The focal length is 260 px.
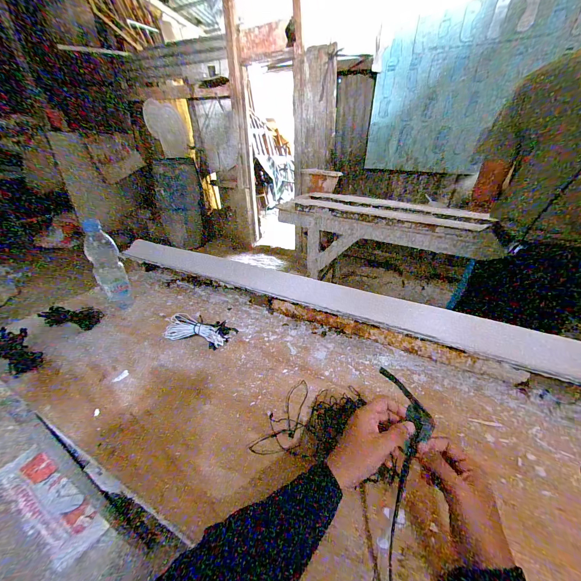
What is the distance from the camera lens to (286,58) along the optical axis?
2239mm

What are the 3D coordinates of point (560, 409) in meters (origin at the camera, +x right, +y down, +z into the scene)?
(0.488, 0.215, 0.474)

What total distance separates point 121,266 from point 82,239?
105 millimetres

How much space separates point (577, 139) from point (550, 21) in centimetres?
126.3

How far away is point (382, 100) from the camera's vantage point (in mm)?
2017

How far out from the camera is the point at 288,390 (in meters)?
0.501

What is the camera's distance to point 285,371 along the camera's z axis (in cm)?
54.2

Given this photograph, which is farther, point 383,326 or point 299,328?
point 299,328

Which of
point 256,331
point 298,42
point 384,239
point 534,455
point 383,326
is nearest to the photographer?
point 534,455

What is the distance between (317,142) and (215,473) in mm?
2359

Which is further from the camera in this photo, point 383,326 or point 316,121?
point 316,121

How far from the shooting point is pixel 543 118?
0.801 metres

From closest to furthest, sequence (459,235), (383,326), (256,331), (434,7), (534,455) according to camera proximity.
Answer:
(534,455) < (383,326) < (256,331) < (459,235) < (434,7)

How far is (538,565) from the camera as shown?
30.3 centimetres

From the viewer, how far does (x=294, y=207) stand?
1575 millimetres

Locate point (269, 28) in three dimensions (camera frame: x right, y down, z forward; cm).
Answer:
(-17.0, -210.7, 211.1)

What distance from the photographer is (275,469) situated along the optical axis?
38.2 cm

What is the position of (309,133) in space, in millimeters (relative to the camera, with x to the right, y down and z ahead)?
(161, -1320, 2205)

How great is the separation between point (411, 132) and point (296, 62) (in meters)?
1.068

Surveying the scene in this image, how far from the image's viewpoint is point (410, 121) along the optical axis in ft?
6.460

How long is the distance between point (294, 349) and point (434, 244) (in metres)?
1.048

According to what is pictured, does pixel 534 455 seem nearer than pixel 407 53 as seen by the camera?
Yes

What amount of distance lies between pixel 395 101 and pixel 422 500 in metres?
2.422
